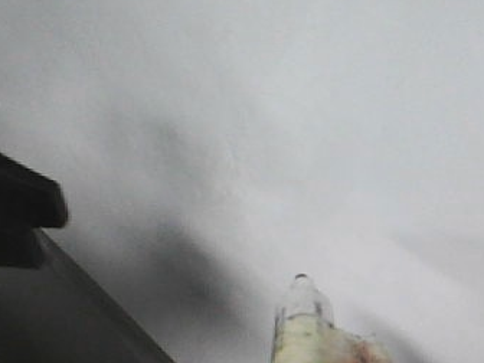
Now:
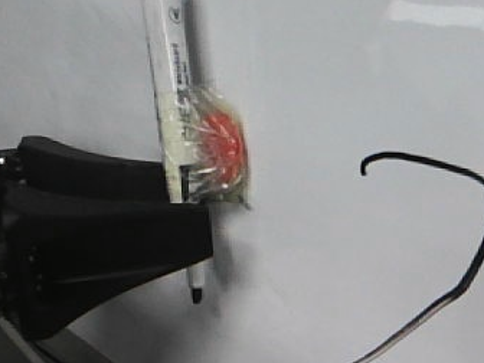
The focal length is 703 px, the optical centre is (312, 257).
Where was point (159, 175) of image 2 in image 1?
moved
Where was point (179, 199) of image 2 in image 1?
moved
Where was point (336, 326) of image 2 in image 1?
hidden
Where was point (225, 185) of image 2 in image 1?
moved
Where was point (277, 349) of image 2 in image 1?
hidden
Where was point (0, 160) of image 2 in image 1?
moved
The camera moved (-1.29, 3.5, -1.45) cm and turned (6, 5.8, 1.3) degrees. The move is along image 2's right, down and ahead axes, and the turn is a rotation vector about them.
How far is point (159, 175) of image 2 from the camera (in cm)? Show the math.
Match in image 1: it moved, so can't triangulate
Depth by eye ≈ 30.3 cm
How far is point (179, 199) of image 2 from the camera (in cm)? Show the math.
Match in image 1: it moved, so can't triangulate
Depth by eye ≈ 28.9 cm
